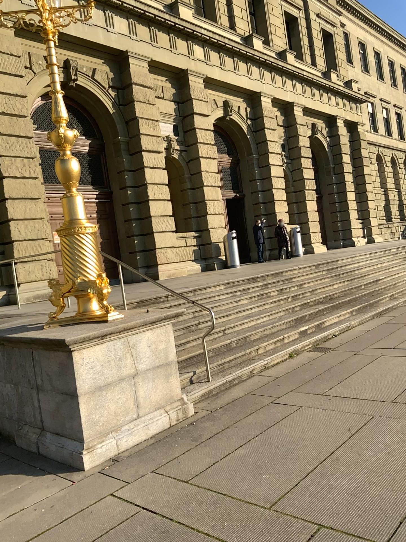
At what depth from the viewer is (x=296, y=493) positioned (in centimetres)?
294

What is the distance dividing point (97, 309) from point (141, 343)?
1.97 ft

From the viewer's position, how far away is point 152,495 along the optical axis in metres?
3.20

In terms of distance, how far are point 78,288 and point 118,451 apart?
5.36 feet

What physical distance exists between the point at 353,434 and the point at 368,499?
992 millimetres

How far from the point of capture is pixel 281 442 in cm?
376

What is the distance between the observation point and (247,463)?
11.4 ft

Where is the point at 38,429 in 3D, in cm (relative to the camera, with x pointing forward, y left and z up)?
(443, 161, -162)

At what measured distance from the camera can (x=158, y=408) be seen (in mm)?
4559

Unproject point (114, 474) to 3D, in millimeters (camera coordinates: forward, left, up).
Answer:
(3666, 714, -1699)

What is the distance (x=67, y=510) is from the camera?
124 inches

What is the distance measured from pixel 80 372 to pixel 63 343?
1.01 feet

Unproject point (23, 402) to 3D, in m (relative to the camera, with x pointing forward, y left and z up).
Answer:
(4.50, 1.78, -1.37)

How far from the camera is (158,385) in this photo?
4590mm

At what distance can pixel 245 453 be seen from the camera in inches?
144

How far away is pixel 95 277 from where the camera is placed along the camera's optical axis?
462cm
